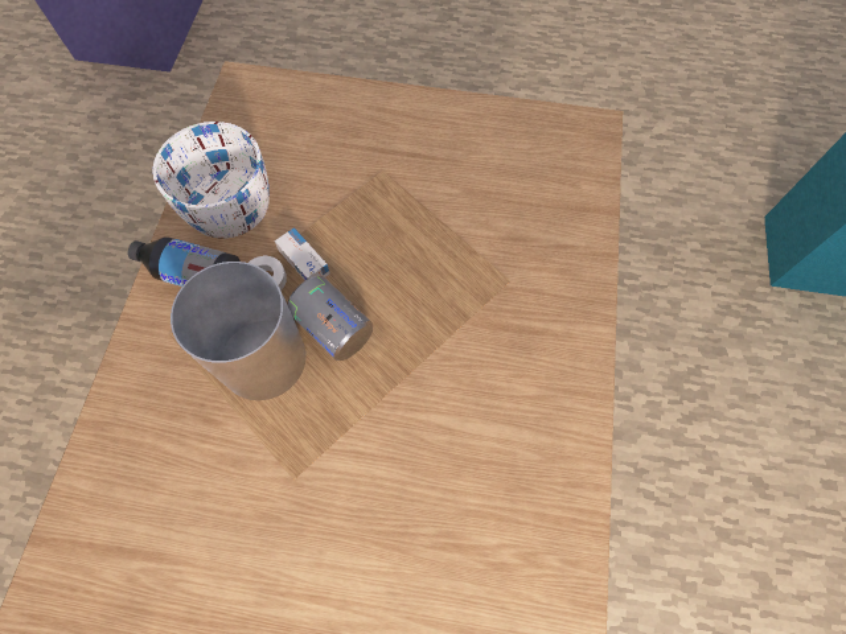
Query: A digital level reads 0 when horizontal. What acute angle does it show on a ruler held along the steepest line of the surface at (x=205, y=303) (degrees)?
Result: 89
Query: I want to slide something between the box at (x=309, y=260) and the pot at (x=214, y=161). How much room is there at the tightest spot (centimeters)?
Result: 6
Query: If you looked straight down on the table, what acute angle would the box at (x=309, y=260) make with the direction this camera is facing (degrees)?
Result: 41
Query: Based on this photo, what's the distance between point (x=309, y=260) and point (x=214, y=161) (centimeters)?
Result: 26
